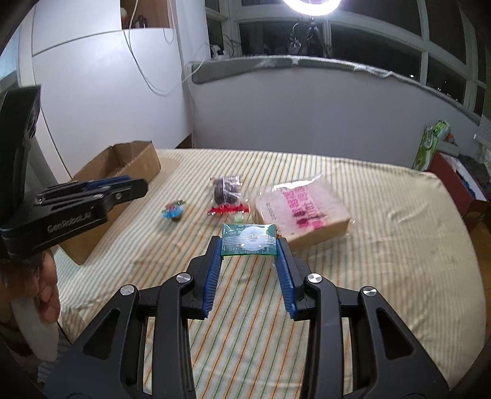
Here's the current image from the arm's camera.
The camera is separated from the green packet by 0.112 meters.
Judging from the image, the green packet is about 0.032 meters long.
